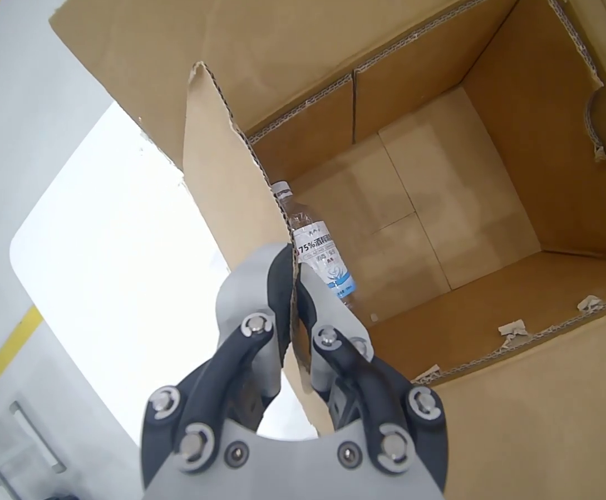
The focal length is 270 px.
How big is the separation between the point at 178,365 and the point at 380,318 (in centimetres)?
33.4

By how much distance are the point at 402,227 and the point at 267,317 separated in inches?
11.62

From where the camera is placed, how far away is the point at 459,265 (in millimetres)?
330

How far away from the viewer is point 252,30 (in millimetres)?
175

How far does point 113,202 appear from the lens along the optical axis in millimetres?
420

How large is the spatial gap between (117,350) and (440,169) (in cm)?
57.7

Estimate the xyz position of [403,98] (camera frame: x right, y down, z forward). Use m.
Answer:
(0.108, -0.162, 0.292)

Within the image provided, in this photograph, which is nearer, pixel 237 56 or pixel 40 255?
pixel 237 56

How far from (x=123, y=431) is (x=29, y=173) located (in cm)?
134.5

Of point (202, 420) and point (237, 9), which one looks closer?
point (202, 420)

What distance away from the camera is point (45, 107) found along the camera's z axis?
115.9cm

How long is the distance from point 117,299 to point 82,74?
1.28 meters

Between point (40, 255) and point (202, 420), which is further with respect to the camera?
point (40, 255)

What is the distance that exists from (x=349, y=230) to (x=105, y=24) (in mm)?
292

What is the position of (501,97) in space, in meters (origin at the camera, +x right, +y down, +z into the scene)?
(0.206, -0.159, 0.276)

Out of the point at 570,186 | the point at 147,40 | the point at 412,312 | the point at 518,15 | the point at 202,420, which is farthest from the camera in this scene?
the point at 412,312

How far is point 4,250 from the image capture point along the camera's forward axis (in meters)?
1.25

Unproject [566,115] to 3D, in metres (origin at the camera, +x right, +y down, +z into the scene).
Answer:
(0.218, -0.112, 0.212)

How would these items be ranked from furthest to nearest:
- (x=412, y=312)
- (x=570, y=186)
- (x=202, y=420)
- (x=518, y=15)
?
(x=412, y=312), (x=570, y=186), (x=518, y=15), (x=202, y=420)

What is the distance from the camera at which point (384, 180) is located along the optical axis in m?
0.34

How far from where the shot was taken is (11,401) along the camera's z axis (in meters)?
1.31

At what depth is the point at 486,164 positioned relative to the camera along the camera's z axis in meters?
0.32

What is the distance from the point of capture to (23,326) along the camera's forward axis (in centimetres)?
125.6
